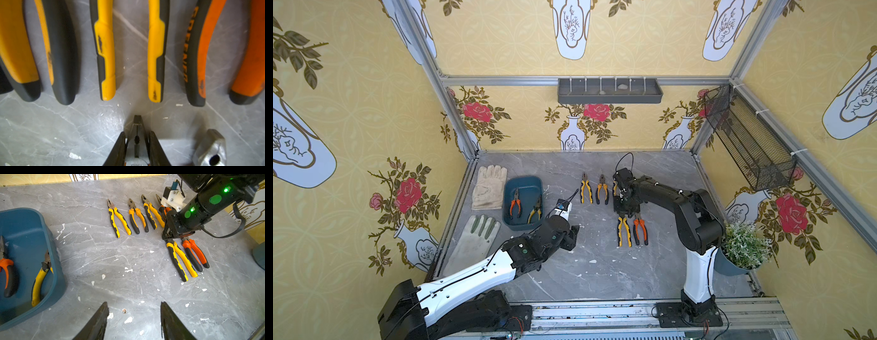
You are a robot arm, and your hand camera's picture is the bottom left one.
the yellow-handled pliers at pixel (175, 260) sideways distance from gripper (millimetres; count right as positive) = 133
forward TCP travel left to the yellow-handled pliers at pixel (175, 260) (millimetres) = 190
